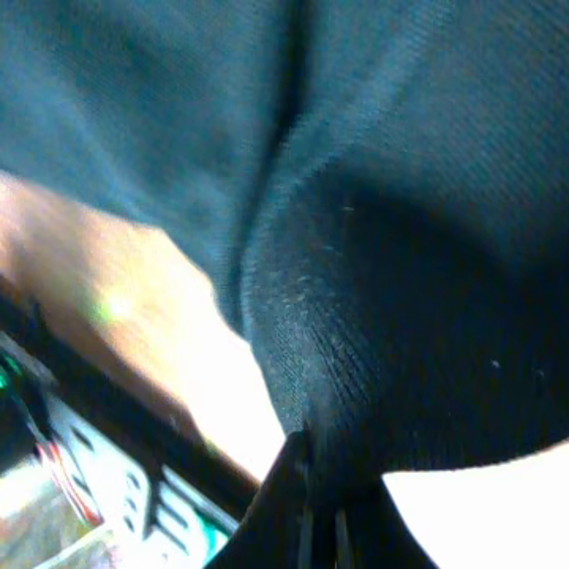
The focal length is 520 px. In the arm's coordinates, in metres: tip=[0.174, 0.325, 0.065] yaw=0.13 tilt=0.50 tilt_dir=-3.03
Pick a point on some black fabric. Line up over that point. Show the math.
Black fabric: at (492, 198)
Going straight down, the gripper lands at: (446, 308)
Error right in the picture ≈ 0.011 m
Error up in the picture ≈ 0.038 m
Picture right, in the arm's axes = (cos(yaw), sin(yaw)) = (cos(0.13), sin(0.13)) = (0.992, 0.130)
Picture up, in the arm's axes = (-sin(yaw), cos(yaw)) = (-0.130, 0.992)
Move = error right × picture right + error up × picture up = 0.011 × (0.992, 0.130) + 0.038 × (-0.130, 0.992) = (0.006, 0.039) m
New position = tip + move = (0.174, 0.325) + (0.006, 0.039) = (0.180, 0.364) m
Length of the move = √(0.006² + 0.039²) = 0.039 m
Lined up already (within 0.02 m)? 0.039 ≥ 0.02, so no
